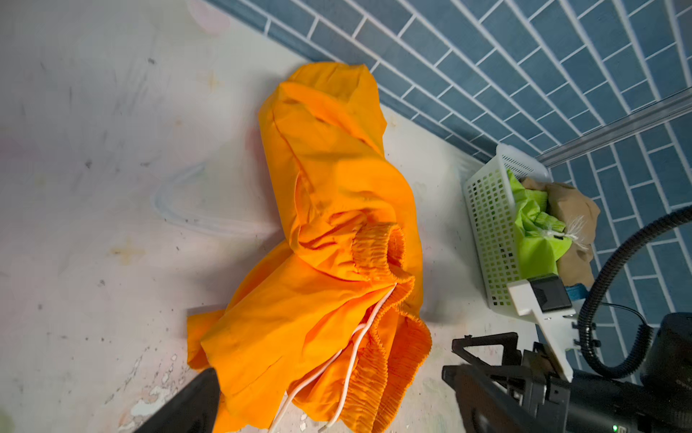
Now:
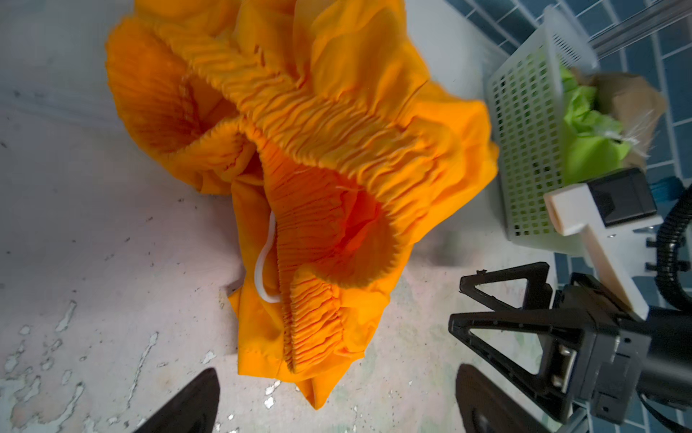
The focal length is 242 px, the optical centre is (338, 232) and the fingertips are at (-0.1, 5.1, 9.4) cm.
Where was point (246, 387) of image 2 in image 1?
[288, 412]
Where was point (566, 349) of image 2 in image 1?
[517, 394]
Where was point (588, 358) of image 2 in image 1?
[529, 400]
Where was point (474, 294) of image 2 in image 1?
[463, 354]
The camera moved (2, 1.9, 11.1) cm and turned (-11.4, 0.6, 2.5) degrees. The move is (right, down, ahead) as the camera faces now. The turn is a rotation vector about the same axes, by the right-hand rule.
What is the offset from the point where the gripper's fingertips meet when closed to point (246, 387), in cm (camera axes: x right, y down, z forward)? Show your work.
Match in image 1: (288, 412)
Lens distortion: small
With the camera's turn undone = (288, 412) rotated by (11.4, -0.6, -2.5) degrees = (297, 348)
Parallax in x = 297 - 246 = 51 px
Pixels from centre = 297 - 338 = -41 px
Depth = (focal length × move right - pixels from centre × move ahead) / parallax = (242 × 2 - (-41) × 11.1) / 51 = (484 - (-455.1)) / 51 = 939.1 / 51 = 18.4 cm
Right of the camera ≈ -6.9 cm
Down from the camera ≈ 10.9 cm
Offset = (right, down, depth) - fingertips = (-6.9, 10.9, 18.4) - (-0.1, 5.1, 9.4) = (-6.8, 5.8, 9.0) cm
Is that point where the fingertips would close? no
